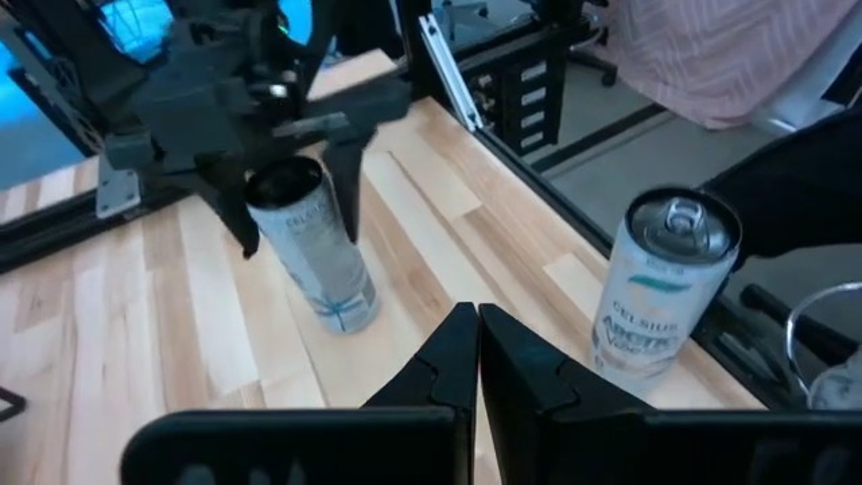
For a two-finger grasp, how wide is the upright white-and-blue aluminium beverage can?

5.1 centimeters

